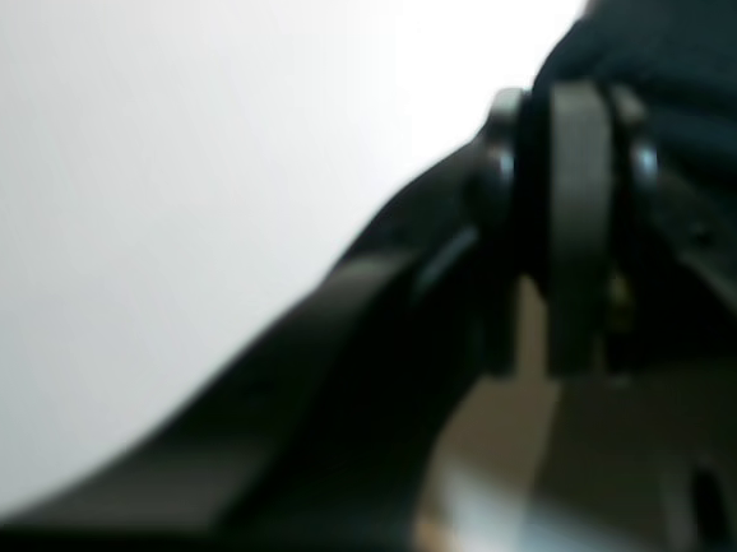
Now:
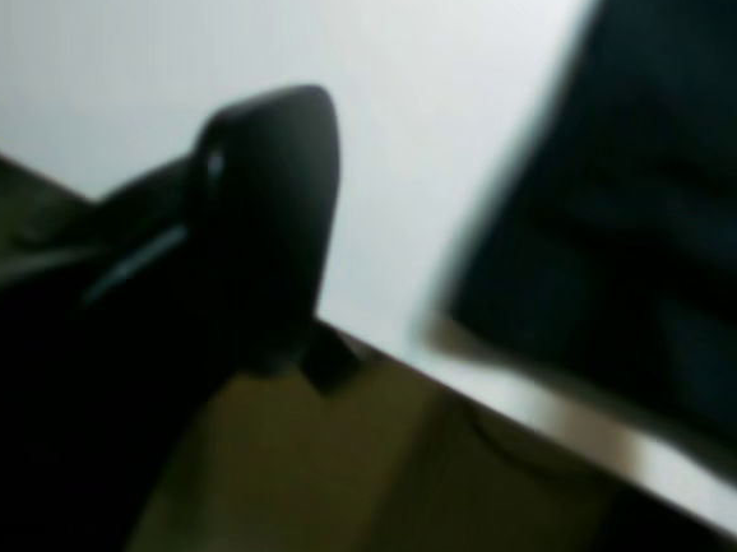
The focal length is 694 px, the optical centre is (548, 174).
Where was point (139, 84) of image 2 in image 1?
out of view
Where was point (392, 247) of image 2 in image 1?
out of view
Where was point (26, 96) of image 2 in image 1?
out of view
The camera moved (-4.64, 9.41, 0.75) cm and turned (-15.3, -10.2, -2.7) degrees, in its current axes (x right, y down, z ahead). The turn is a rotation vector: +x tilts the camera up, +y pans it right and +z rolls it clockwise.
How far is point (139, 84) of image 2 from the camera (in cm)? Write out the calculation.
In image 1: out of view, so can't triangulate
Estimated depth ≈ 16.4 cm
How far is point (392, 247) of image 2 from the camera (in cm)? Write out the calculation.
In image 1: out of view, so can't triangulate
Estimated depth ≈ 16.4 cm
